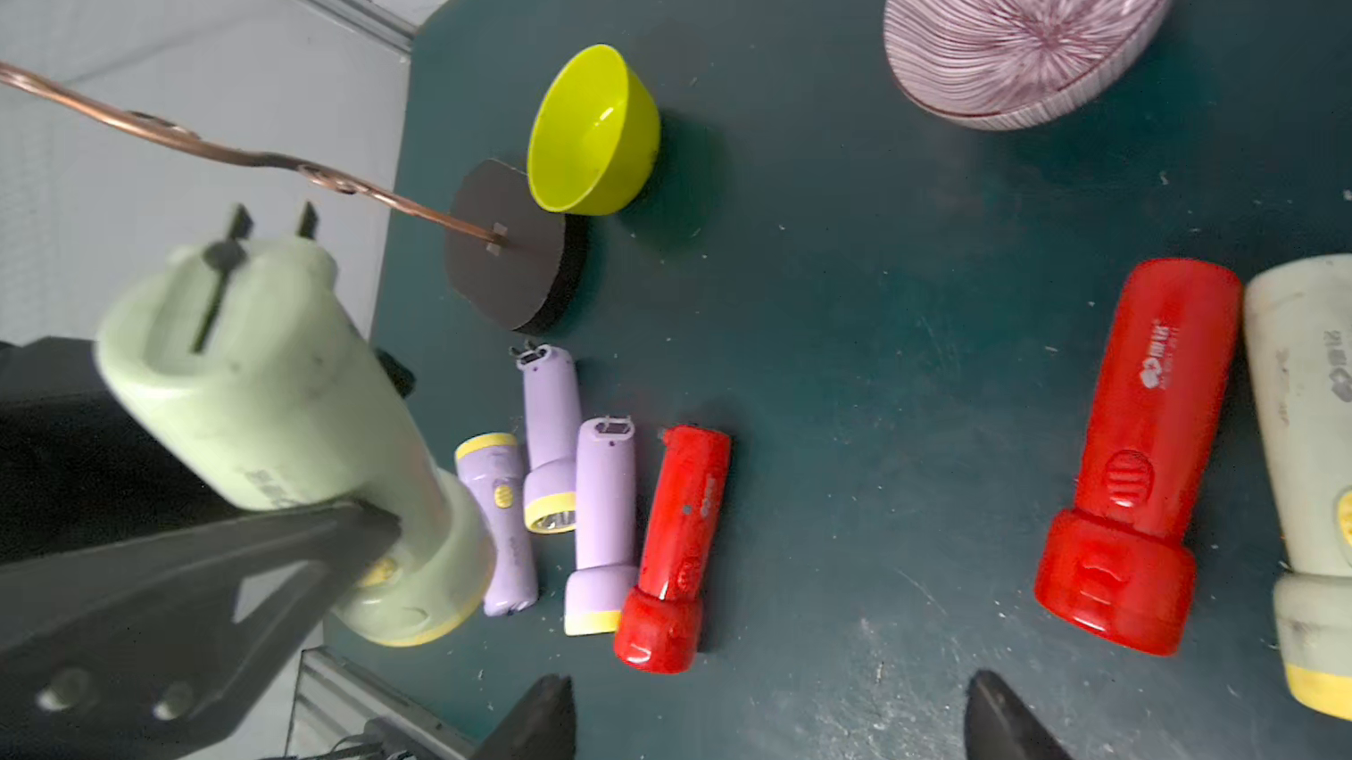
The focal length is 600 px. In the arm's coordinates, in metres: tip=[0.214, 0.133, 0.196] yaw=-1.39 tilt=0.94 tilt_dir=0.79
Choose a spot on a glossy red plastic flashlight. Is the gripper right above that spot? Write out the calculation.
Glossy red plastic flashlight: at (1114, 582)
Going straight down, the gripper lands at: (1048, 610)
Gap right in the picture ~ 0.030 m
Gap up in the picture ~ 0.013 m
Picture right, in the arm's axes = (cos(yaw), sin(yaw)) = (cos(-1.39), sin(-1.39)) = (0.180, -0.984)
Picture up, in the arm's axes = (-sin(yaw), cos(yaw)) = (0.984, 0.180)
Move = gap right * picture right + gap up * picture up = 0.030 * (0.180, -0.984) + 0.013 * (0.984, 0.180) = (0.018, -0.027) m
New position = tip + move = (0.214, 0.133) + (0.018, -0.027) = (0.232, 0.106) m
Distance to move = sqrt(0.018**2 + (-0.027)**2) = 0.032 m
Lined up (within 0.02 m)? 0.032 >= 0.02, so no
